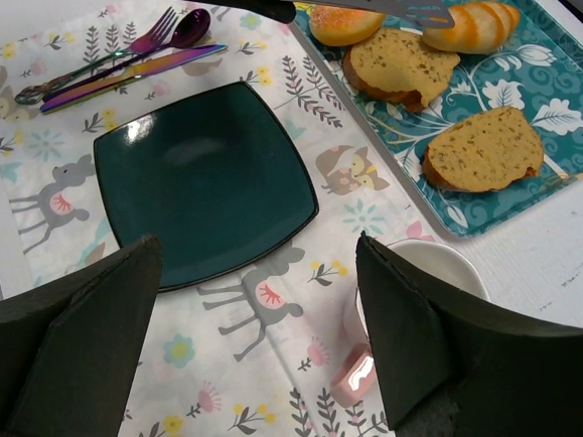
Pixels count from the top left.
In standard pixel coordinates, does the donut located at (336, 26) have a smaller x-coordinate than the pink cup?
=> yes
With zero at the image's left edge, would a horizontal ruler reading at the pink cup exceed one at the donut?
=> yes
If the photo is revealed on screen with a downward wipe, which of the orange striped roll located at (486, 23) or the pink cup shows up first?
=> the orange striped roll
